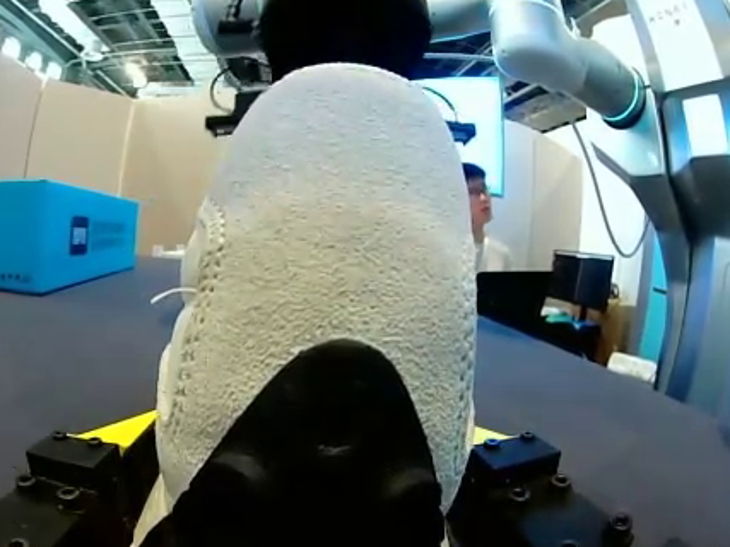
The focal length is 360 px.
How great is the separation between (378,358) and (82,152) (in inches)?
112.41

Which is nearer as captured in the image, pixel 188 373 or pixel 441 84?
pixel 188 373

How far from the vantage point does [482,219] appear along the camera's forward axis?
4.716 feet

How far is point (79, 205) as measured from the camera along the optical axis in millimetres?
372

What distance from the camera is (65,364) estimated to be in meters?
0.166

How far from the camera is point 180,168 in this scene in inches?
88.73

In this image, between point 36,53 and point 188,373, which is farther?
point 36,53

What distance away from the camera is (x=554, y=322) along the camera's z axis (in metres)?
2.030

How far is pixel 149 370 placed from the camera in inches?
7.79

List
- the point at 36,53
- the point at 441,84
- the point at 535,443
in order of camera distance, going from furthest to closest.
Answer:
1. the point at 36,53
2. the point at 441,84
3. the point at 535,443

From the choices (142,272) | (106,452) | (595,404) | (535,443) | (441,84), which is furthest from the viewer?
(441,84)

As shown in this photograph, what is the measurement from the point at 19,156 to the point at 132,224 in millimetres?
2016

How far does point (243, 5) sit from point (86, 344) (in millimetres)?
264

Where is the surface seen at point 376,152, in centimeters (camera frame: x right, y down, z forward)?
(0.3, -2.6, 7.5)

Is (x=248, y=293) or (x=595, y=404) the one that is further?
(x=595, y=404)

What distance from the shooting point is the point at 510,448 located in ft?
0.250

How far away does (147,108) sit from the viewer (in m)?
2.209

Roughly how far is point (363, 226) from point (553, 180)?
9.450ft

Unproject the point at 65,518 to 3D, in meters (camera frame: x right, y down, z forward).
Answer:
(-0.050, 0.045, 0.036)

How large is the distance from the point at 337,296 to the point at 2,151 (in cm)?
253.1

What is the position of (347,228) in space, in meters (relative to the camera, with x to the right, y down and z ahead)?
(-0.003, -0.009, 0.070)

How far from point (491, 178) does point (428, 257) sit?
183.5 centimetres

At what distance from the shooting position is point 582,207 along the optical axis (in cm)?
264.2
